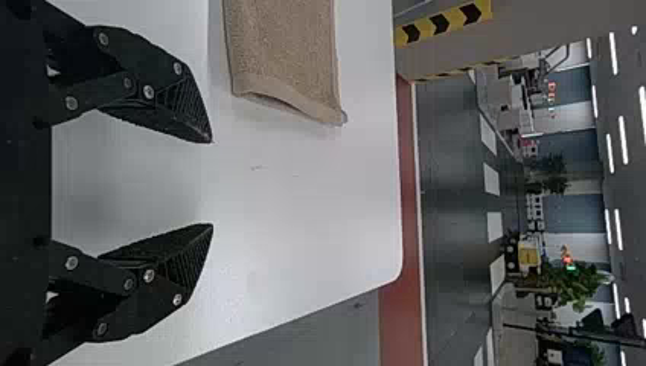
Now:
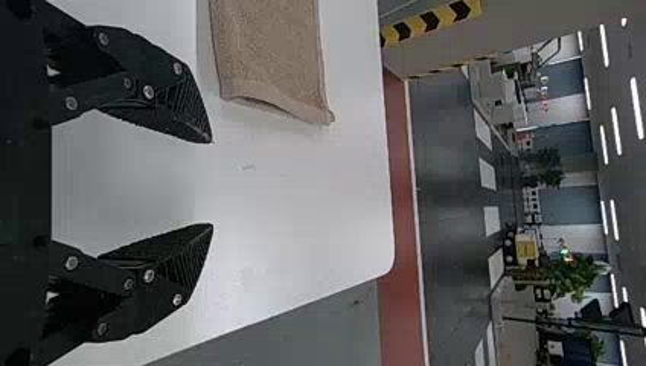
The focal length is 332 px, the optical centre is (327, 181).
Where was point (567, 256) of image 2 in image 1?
[570, 265]
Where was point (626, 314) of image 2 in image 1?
[629, 325]
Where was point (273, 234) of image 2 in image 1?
[281, 237]
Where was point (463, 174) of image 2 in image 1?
[467, 180]
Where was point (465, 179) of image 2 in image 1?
[469, 184]
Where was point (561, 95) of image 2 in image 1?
[567, 102]
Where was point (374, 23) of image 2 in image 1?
[388, 22]
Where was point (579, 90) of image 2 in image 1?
[586, 98]
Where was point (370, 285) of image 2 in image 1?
[372, 289]
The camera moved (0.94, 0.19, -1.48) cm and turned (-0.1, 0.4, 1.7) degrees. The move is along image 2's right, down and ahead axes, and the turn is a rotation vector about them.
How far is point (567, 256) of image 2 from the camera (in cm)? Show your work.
Same point in image 1: (570, 265)
Lens distortion: small
With the camera's turn undone = (570, 265) rotated by (0.1, -0.4, -1.7) degrees = (569, 257)
Parallax in x = 569 - 567 = 2 px, too small to triangulate
Estimated depth ≈ 764.3 cm
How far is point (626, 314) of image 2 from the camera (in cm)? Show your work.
Same point in image 1: (629, 325)
Lens distortion: small
With the camera's turn undone = (629, 325) rotated by (0.1, -0.4, -1.7) degrees = (629, 314)
Parallax in x = 629 - 626 = 3 px, too small to triangulate
Estimated depth ≈ 476.5 cm
